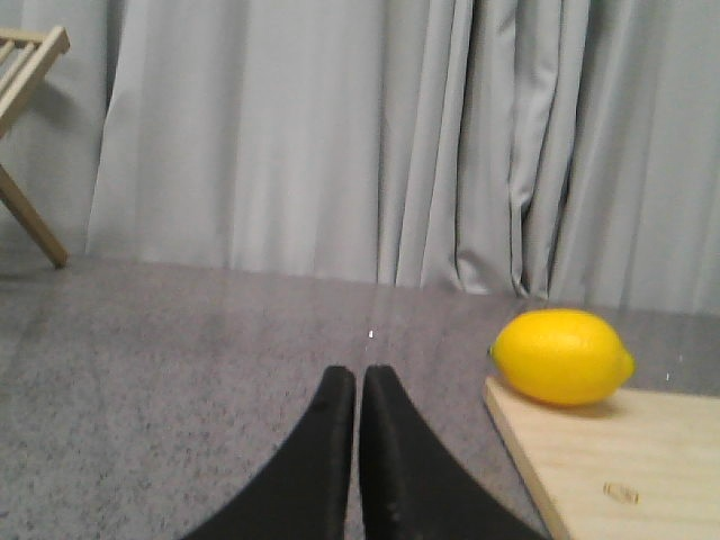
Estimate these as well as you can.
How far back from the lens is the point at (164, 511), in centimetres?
26.5 centimetres
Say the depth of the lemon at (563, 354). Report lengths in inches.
13.9 inches
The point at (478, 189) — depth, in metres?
0.707 metres
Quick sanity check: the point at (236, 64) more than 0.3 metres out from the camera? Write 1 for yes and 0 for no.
1
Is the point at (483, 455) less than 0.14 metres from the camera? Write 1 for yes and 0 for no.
0
